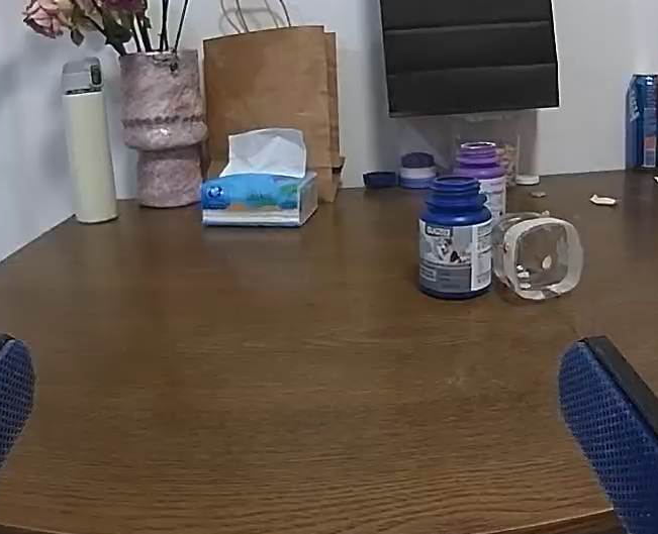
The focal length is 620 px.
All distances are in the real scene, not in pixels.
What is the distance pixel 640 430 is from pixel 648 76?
3.455ft

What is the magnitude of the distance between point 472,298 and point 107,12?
65.8 centimetres

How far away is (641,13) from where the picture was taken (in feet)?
3.062

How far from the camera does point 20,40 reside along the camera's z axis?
0.954 meters

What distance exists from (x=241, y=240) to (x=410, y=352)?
13.65 inches

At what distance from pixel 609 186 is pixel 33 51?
99.1 centimetres

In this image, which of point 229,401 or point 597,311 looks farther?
point 597,311

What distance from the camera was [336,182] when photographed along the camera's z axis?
0.942 metres

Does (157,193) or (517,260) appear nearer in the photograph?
(517,260)

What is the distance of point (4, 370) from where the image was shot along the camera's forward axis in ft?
0.325

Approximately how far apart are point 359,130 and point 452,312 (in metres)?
0.561

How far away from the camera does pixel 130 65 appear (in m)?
0.859

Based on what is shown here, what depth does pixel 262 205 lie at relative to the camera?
788 mm

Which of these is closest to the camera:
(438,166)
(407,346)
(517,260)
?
(407,346)

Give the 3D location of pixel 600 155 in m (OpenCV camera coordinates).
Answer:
(0.482, -0.180, 1.017)

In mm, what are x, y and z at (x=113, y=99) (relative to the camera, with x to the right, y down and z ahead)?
(-347, -263, 934)

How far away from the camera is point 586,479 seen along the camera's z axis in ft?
0.951

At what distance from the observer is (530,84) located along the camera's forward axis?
2.763 feet

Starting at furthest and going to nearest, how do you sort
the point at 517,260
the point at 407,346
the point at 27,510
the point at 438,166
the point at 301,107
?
1. the point at 438,166
2. the point at 301,107
3. the point at 517,260
4. the point at 407,346
5. the point at 27,510

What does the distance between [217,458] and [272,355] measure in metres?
0.130

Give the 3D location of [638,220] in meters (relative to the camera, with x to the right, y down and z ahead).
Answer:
(0.384, -0.045, 0.707)

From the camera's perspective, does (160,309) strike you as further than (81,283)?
No

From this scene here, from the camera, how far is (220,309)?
1.778ft
